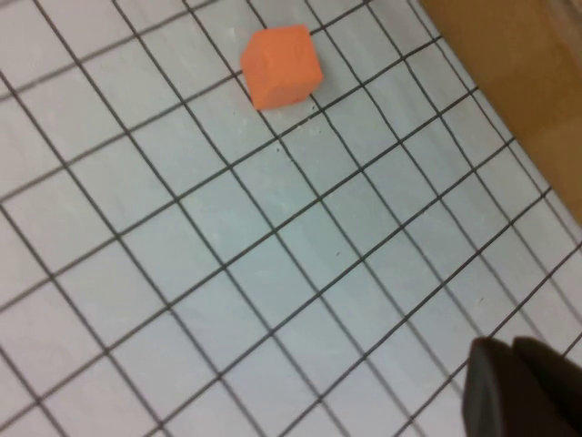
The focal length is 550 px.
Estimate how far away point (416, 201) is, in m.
0.39
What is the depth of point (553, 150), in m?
0.41
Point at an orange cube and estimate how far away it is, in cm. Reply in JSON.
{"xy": [279, 64], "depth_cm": 32.6}
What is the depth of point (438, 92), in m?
0.41
